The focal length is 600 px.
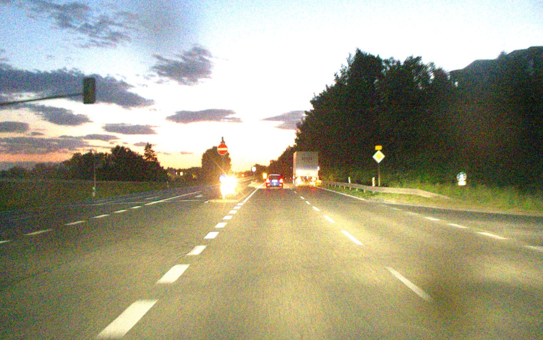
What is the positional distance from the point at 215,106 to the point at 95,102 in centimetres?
624

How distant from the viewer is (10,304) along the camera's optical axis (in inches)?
301

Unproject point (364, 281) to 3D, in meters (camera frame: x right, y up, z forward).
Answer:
(1.43, -1.63, 9.12)

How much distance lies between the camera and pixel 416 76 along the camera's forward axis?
39.9m

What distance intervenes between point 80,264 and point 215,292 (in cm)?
383

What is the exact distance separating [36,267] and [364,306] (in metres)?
6.37

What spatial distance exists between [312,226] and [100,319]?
42.5 ft

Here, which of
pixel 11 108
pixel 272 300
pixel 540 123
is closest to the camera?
pixel 272 300

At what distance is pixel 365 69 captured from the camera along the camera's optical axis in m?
58.5

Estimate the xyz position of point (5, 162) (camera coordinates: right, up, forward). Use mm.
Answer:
(-13799, 391, 31313)

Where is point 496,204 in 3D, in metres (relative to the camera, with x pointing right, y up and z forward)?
(10.23, -1.50, 26.81)

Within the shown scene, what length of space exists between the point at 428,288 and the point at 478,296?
2.63ft

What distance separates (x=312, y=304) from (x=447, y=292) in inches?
82.4

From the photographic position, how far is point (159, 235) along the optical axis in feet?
54.0

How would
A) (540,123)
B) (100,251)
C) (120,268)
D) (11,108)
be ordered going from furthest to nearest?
(540,123), (11,108), (100,251), (120,268)

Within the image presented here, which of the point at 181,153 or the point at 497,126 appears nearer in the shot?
the point at 181,153

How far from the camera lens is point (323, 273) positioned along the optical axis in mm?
9900

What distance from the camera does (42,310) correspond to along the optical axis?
7.28 meters

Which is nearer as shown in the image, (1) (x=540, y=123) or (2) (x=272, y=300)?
(2) (x=272, y=300)

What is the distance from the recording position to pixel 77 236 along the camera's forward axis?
17.0m

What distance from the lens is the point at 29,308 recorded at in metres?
7.37

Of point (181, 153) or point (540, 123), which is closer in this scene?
point (181, 153)

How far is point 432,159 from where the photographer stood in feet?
121
